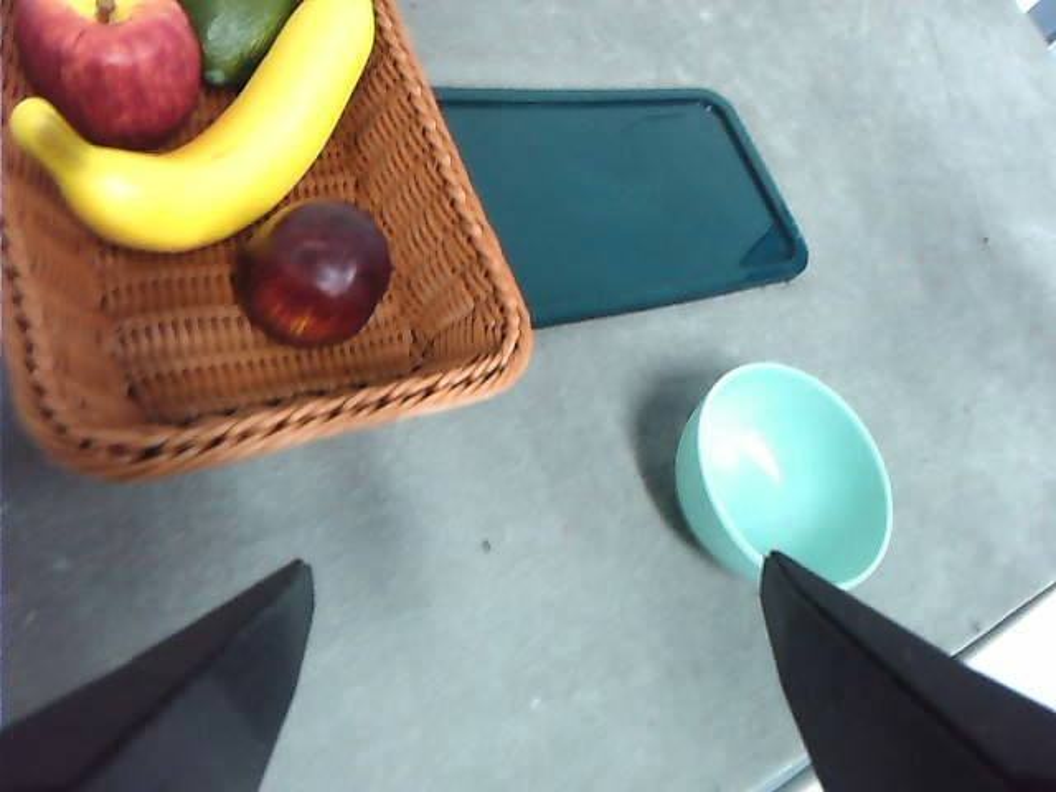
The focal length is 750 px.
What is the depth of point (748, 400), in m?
0.43
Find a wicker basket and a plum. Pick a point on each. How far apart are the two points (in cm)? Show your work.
Wicker basket: pixel (454, 355), depth ≈ 35.1 cm
Plum: pixel (314, 269), depth ≈ 30.2 cm
Offset across the image ≈ 6.0 cm
Depth offset = 35.1 − 30.2 = 4.9 cm
Total distance = √(offset across the image² + depth offset²) = √(6.0² + 4.9²) = 7.7 cm
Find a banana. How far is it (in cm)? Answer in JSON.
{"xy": [231, 139], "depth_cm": 32.9}
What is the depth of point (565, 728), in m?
0.34
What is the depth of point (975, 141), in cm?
72.5
